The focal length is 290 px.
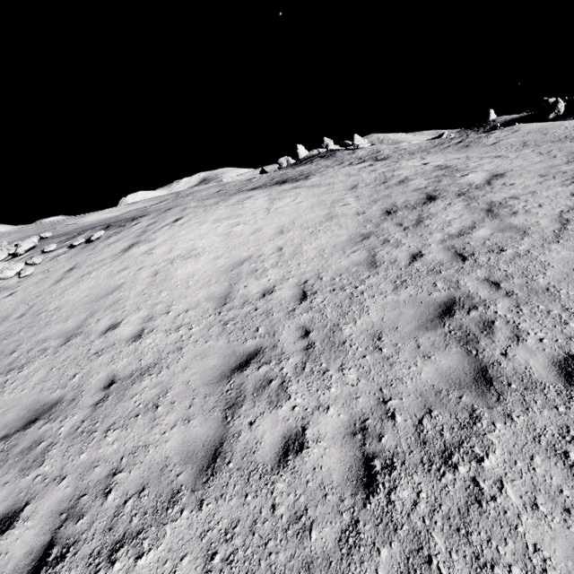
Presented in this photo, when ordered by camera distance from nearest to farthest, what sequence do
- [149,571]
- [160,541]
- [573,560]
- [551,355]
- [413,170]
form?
[573,560] → [149,571] → [160,541] → [551,355] → [413,170]

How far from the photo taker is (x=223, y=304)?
7.48m

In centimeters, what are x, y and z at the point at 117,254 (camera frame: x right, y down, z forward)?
(-658, -127, 1117)

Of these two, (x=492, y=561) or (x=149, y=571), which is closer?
(x=492, y=561)

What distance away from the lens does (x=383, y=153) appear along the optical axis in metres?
31.3

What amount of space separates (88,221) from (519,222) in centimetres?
3001

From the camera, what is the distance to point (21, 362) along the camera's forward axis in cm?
704

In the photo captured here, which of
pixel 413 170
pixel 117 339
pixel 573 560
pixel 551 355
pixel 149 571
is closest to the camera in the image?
pixel 573 560

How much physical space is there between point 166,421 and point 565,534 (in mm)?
5098

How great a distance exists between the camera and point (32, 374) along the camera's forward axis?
261 inches

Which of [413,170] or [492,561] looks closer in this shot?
[492,561]

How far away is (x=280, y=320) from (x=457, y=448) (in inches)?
154

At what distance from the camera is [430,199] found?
11.4 metres

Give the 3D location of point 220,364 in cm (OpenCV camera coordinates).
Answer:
(-132, 154, 568)

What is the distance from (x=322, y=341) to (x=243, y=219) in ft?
26.8

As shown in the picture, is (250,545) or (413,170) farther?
(413,170)

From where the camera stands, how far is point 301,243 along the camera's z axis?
9.61 metres

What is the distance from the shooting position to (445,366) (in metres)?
4.59

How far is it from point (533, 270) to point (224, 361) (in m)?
6.84

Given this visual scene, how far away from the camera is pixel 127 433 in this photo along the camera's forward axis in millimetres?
4750

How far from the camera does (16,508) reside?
410 centimetres

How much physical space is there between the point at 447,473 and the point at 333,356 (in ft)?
7.76

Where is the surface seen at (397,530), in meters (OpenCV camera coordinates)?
(1.17, 2.57, 3.03)
